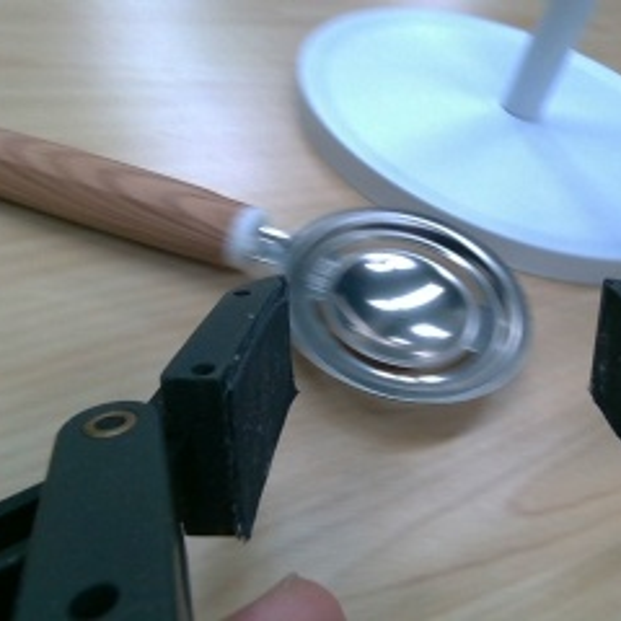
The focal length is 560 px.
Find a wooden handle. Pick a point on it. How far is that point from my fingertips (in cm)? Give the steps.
Where the fingertips would meet: pixel (436, 347), depth: about 11.4 cm
Wooden handle: pixel (120, 200), depth: about 15.2 cm
Forward = object depth - fingertip depth = 15.2 - 11.4 = 3.8 cm
Right of the fingertips: about -8.3 cm
Down from the fingertips: about -3.7 cm
Straight-line distance = sqrt(forward^2 + right^2 + down^2) = sqrt(3.8^2 + (-8.3)^2 + (-3.7)^2) = 9.8 cm
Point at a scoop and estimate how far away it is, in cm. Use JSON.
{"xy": [410, 314], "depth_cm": 15.8}
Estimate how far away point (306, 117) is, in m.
0.223
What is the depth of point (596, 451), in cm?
15.5
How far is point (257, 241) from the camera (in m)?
0.157
